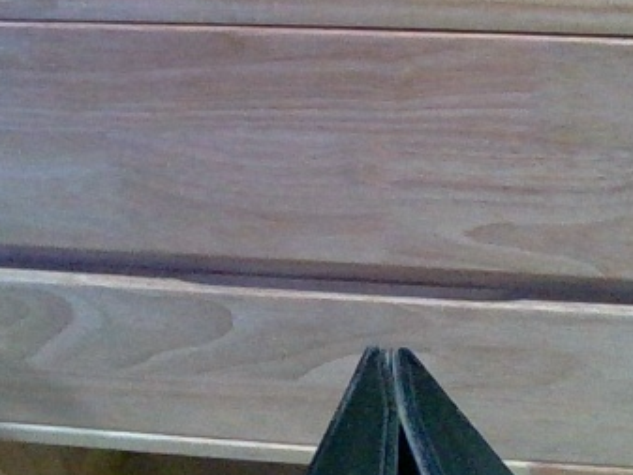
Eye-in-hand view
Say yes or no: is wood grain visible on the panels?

Yes, it is visible.

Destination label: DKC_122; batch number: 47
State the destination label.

DKC_122

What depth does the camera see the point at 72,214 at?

about 39.5 cm

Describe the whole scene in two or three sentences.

Pale wooden panels with visible grain, which look like drawer fronts, fill most of the view, separated by horizontal gaps. A pair of dark, tapered gripper fingers points up from the bottom edge. The image is somewhat grainy, with a brownish area showing at the lower left.

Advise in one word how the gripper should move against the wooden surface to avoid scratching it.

Gently

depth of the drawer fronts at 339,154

about 35.3 cm

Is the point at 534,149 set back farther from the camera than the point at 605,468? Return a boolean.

false

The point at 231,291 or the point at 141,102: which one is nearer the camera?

the point at 141,102

